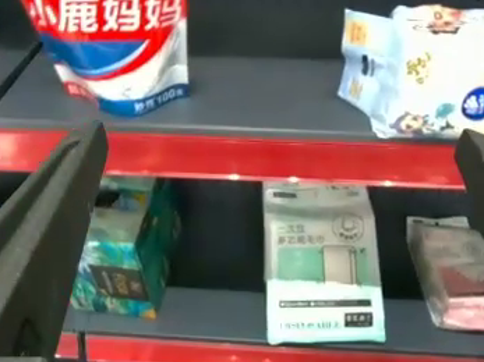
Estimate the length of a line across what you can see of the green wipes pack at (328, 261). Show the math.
Physical span ~ 16.9 cm
Endpoints: (266, 263), (377, 261)
Apparent span = sqrt((377 - 266)**2 + (263 - 261)**2) = 111 px
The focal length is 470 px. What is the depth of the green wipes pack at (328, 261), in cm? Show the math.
Distance = focal length * physical span / apparent span = 470 * 16.9 / 111 = 71.6 cm
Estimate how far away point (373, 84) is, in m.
0.417
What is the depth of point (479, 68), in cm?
35.7
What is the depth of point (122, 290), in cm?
70.0
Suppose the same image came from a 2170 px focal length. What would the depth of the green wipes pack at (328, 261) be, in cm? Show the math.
Distance = focal length * physical span / apparent span = 2170 * 16.9 / 111 = 330.4 cm
